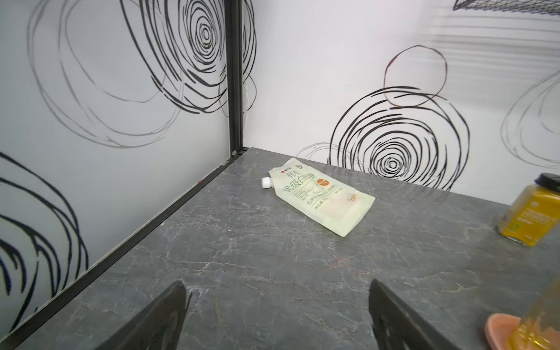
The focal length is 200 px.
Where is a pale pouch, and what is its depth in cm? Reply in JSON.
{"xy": [331, 202], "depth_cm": 34.7}
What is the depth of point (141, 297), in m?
0.204
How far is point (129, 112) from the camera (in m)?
0.287
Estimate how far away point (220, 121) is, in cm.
51.6
